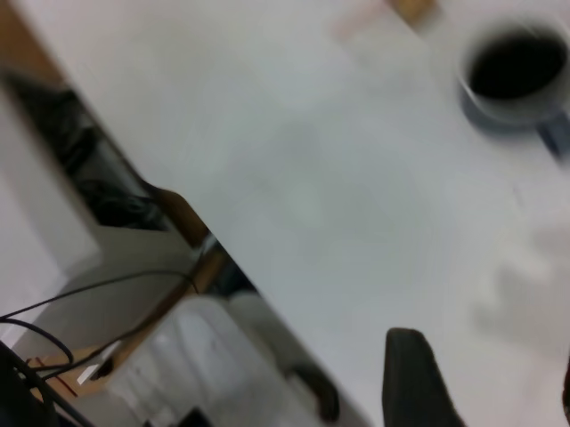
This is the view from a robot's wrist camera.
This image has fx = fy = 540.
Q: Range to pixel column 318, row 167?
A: 55.1 centimetres
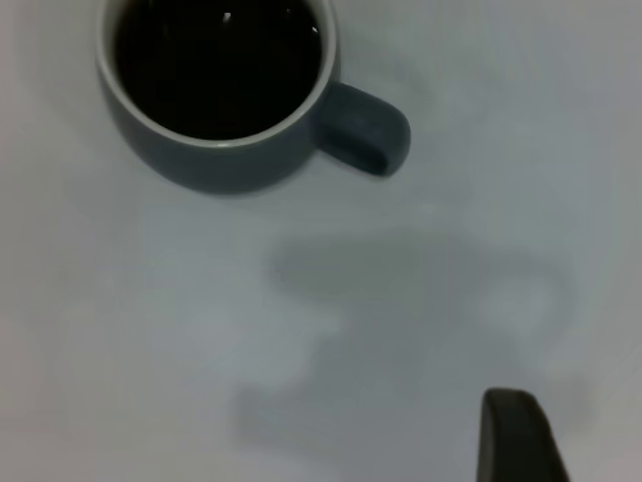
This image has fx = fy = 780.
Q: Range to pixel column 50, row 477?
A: 33.4 centimetres
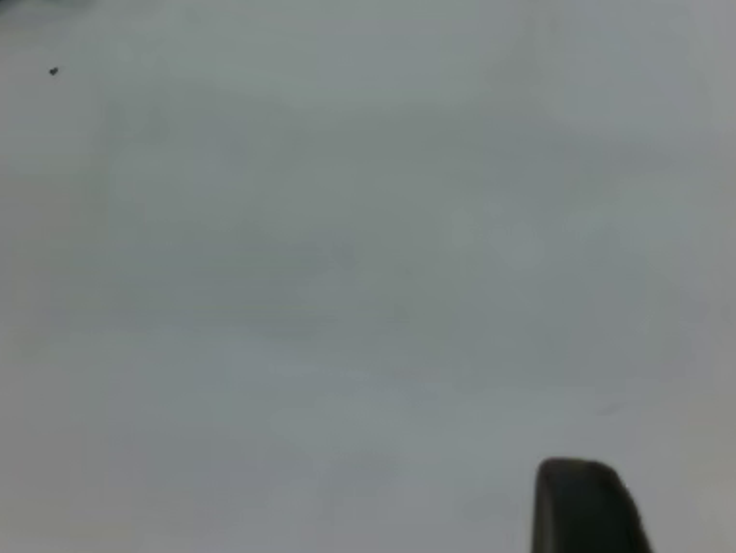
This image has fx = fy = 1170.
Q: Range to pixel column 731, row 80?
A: 58.3 centimetres
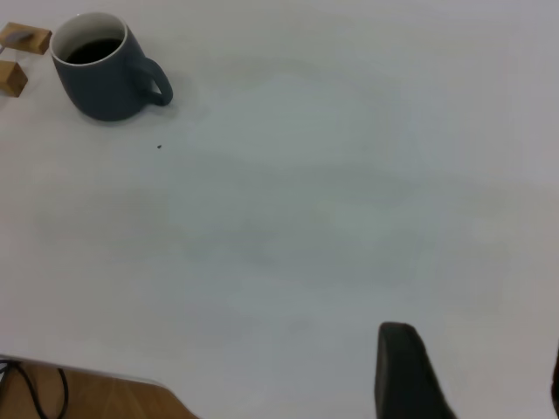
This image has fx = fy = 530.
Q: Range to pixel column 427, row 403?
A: 8.7 centimetres
